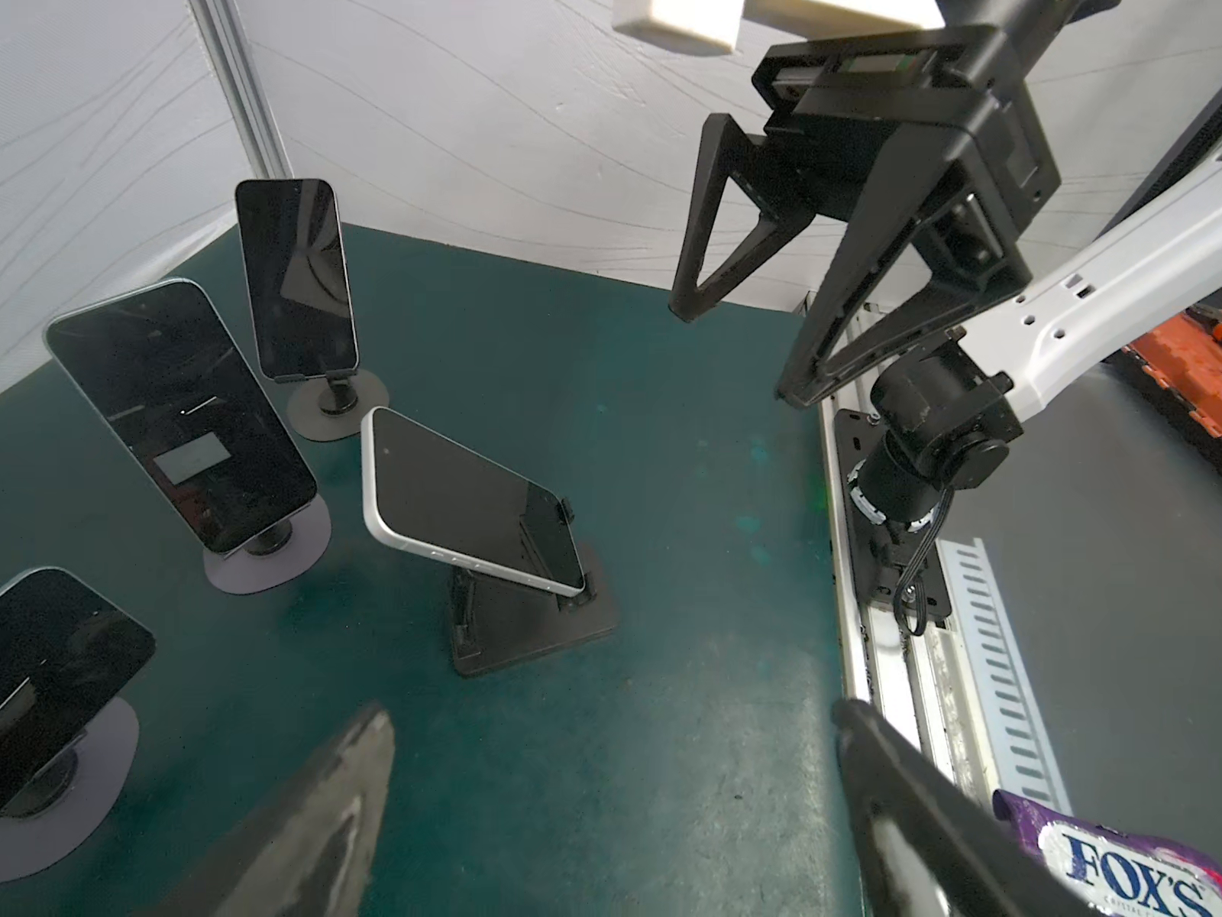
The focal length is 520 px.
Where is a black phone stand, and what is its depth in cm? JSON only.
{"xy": [512, 622], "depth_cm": 35.7}
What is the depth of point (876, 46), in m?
0.162
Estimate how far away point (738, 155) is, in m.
0.222
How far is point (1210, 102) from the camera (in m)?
0.467
